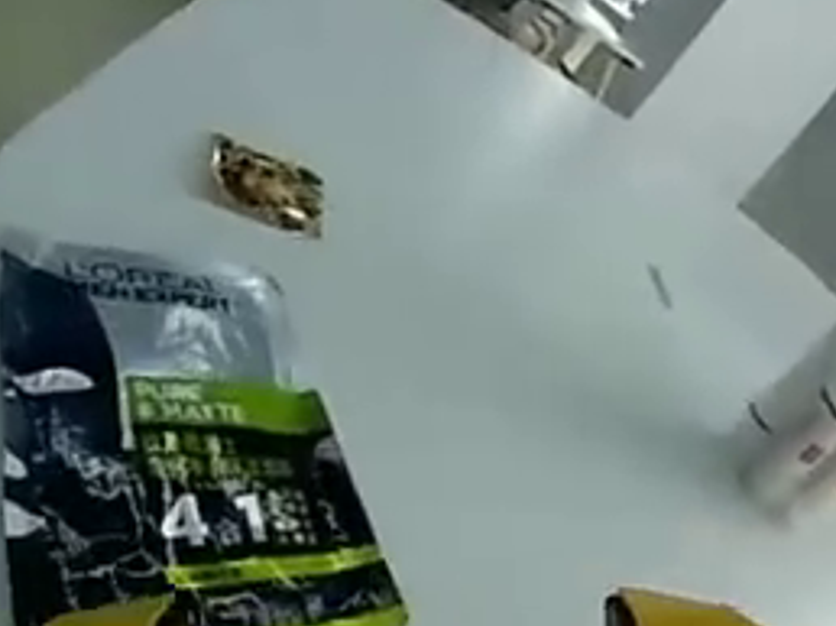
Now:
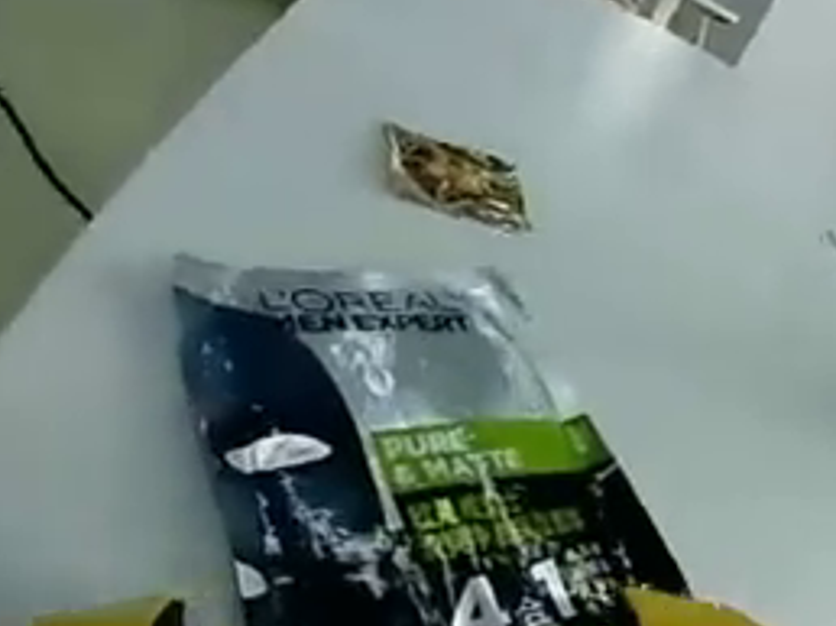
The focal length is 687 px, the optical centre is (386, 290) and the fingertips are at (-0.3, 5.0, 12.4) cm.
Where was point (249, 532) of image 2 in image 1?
[20, 438]
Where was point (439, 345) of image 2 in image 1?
[202, 319]
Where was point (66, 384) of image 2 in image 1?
out of view
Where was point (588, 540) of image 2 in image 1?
[291, 486]
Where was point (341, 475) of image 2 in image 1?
[96, 403]
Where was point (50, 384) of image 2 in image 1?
out of view
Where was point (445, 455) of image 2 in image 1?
[182, 402]
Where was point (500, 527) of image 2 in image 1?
[214, 461]
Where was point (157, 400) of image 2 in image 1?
out of view
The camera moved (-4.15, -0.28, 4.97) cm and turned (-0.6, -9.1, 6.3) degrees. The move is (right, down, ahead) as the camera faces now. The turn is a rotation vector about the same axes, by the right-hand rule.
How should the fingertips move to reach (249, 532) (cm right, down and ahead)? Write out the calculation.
In image 1: (20, 438)
Lens distortion: too large to triangulate
Depth by eye ≈ 13.7 cm
Right of the camera ≈ -2.9 cm
Down from the camera ≈ 5.1 cm
Offset = (right, down, depth) - fingertips = (-2.9, 5.1, 13.7) - (-0.3, 5.0, 12.4) = (-2.6, 0.1, 1.3) cm
If I closed now, would that point be between the fingertips? maybe
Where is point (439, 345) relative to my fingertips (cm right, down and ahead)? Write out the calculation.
In image 1: (202, 319)
Lens distortion: small
Corrected for the turn = (202, 319) rotated by (0.6, 9.1, -6.3) degrees = (319, 325)
Disparity in x = 319 - 439 = -120 px
Pixels from centre = 319 - 386 = -67 px
Depth = (focal length · move right - pixels from centre · move ahead) / disparity = (687 · (-4.15) - (-67) · 4.97) / (-120) = (-2851.05 - (-332.99)) / (-120) = -2518.06 / (-120) = 21.0 cm
Right of the camera = (x - centre x) · depth / focal length = (439 - 386) · 21.0 / 687 = 1.6 cm
Down from the camera = (y - centre y) · depth / focal length = (345 - 290) · 21.0 / 687 = 1.7 cm
Offset = (right, down, depth) - fingertips = (1.6, 1.7, 21.0) - (-0.3, 5.0, 12.4) = (1.9, -3.3, 8.6) cm
If I closed now, would that point be between the fingertips? no
